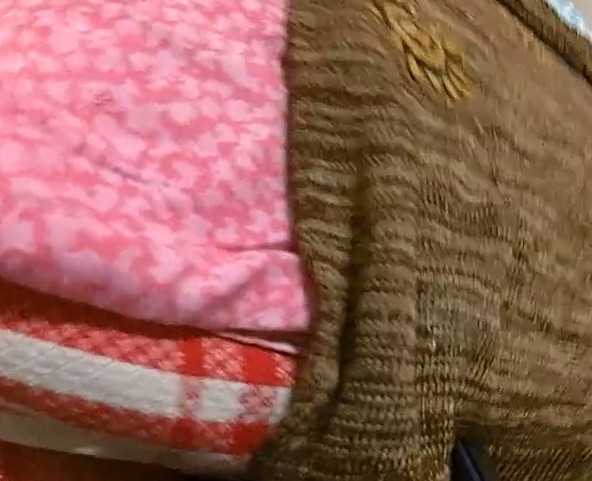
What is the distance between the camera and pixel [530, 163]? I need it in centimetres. 15.0
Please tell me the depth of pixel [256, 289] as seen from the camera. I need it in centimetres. 7.8
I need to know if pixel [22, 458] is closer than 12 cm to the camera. yep
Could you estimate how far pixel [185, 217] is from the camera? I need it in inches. 2.9
